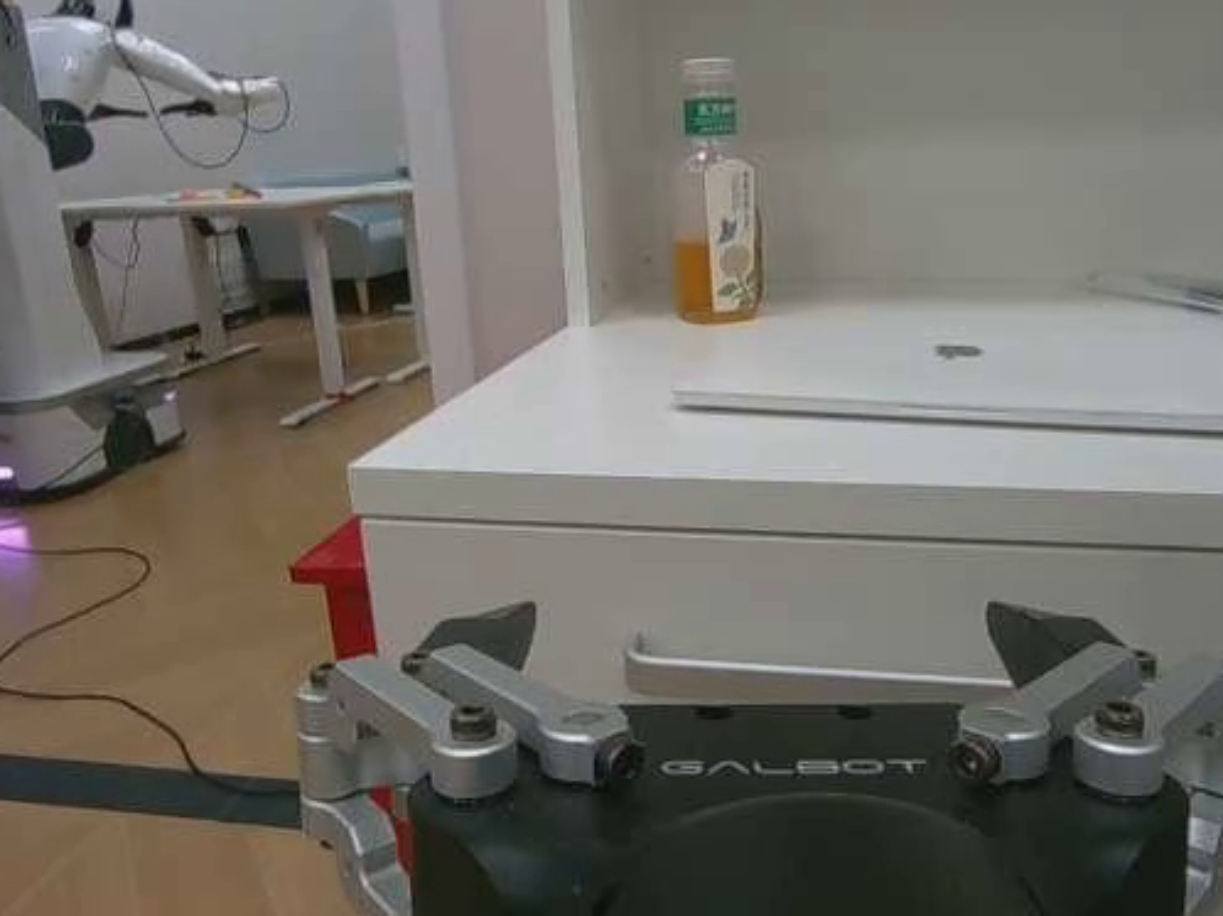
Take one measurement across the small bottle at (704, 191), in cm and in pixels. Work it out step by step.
Actual size ~ 5.9 cm
Edges: (674, 192), (755, 190)
Size in pixels = sqrt((755 - 674)**2 + (192 - 190)**2) = 81 px
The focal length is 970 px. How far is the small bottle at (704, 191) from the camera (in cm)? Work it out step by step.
Distance = focal length * actual size / size in pixels = 970 * 5.9 / 81 = 70.7 cm
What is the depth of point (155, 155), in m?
3.96
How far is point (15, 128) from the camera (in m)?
2.26
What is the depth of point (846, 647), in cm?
40.8
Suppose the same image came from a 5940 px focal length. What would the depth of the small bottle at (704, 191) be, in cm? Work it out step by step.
Distance = focal length * actual size / size in pixels = 5940 * 5.9 / 81 = 432.7 cm
